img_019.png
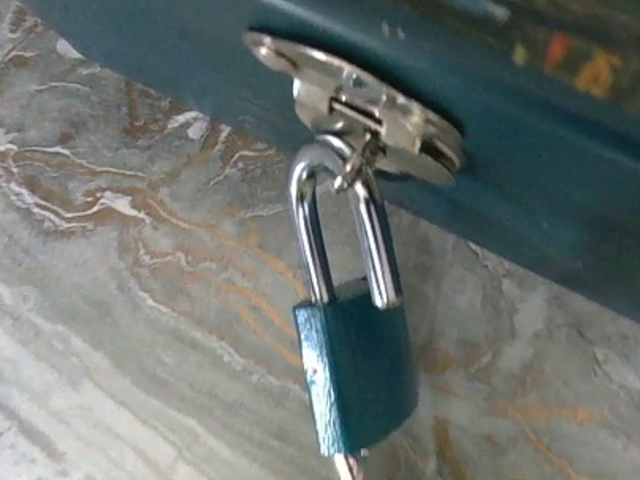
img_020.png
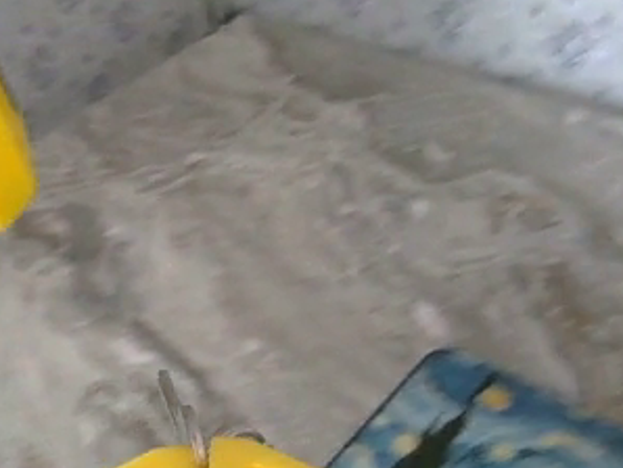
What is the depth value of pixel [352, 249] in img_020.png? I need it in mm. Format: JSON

{"value_mm": 596}

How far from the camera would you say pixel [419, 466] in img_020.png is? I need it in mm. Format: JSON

{"value_mm": 373}

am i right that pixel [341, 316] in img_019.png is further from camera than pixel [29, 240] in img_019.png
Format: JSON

{"value": false}

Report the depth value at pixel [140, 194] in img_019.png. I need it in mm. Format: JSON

{"value_mm": 132}

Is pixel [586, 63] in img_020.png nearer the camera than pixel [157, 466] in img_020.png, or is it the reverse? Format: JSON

{"value": "pixel [157, 466] in img_020.png"}

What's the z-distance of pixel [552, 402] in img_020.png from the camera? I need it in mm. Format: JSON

{"value_mm": 390}

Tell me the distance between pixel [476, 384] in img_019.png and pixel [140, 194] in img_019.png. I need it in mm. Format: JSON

{"value_mm": 78}

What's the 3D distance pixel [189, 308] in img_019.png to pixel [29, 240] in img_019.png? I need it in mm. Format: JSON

{"value_mm": 37}

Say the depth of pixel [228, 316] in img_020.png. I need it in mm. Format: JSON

{"value_mm": 562}

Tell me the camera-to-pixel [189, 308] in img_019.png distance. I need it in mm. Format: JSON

{"value_mm": 126}

